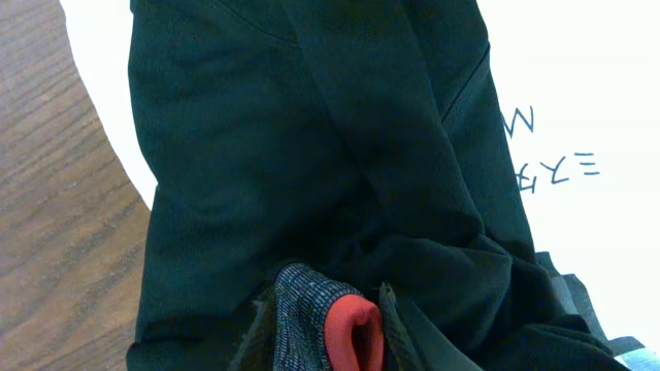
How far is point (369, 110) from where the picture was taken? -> About 137 mm
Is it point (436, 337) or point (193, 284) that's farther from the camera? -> Point (193, 284)
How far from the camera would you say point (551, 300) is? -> About 122 mm
